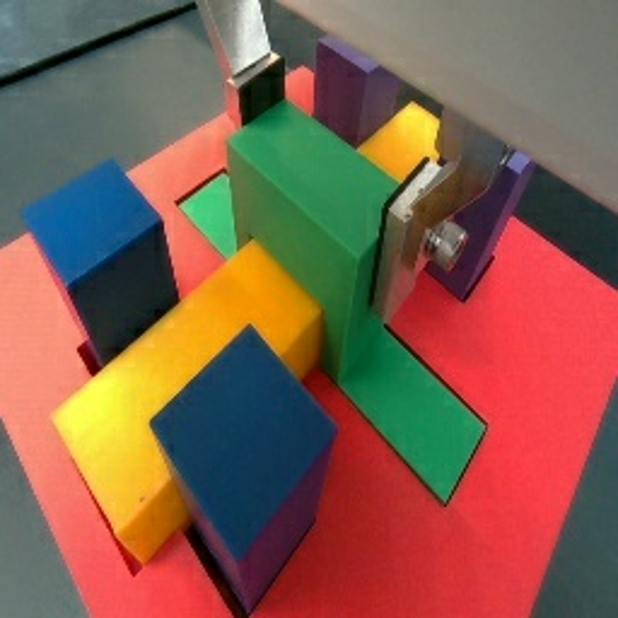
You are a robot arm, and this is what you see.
Question: What depth would a depth sensor at the camera report for the green block near x=421, y=418? No need to be exact. Say it as you would aloud.
Answer: One hundred forty-five millimetres.

Question: From this photo, how wide is the green block near x=421, y=418? No need to be exact. Say it as you would aloud.
Answer: Thirty-one millimetres.

